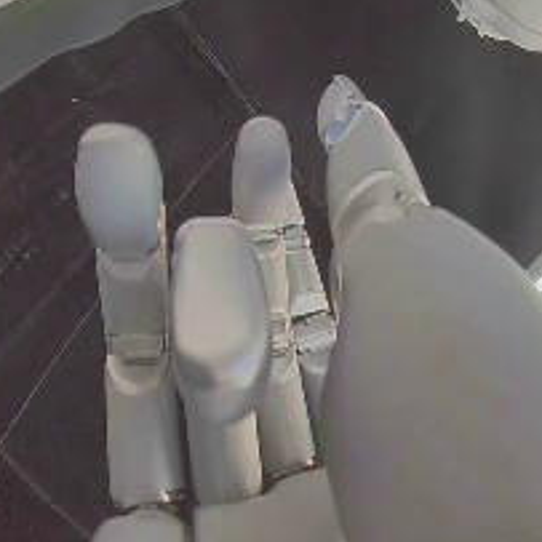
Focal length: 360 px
In this photo, of the point at (110, 57) and the point at (444, 166), the more distant one is the point at (444, 166).
The camera is separated from the point at (70, 182) by 70.8 cm.
In the depth comparison of the point at (134, 38) and the point at (70, 319), the closer one is the point at (70, 319).
The depth of the point at (468, 193) is 107.0 cm.
